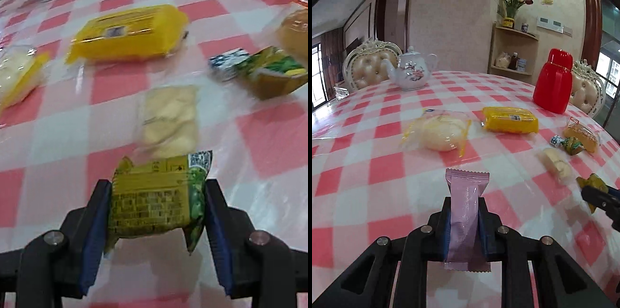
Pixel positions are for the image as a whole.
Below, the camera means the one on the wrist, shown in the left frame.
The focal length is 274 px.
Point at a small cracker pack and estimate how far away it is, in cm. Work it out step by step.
Pixel: (169, 121)
Opposite edges: (141, 122), (197, 121)
Size in the image = sqrt((197 - 141)**2 + (122 - 121)**2) = 56 px
Physical size ~ 3.8 cm
Distance from the camera = focal length * physical size / size in the image = 274 * 3.8 / 56 = 18.6 cm
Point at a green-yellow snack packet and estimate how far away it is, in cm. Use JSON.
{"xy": [158, 201], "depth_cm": 10.7}
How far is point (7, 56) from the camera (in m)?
0.257
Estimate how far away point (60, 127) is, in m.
0.225
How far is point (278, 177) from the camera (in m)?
0.150
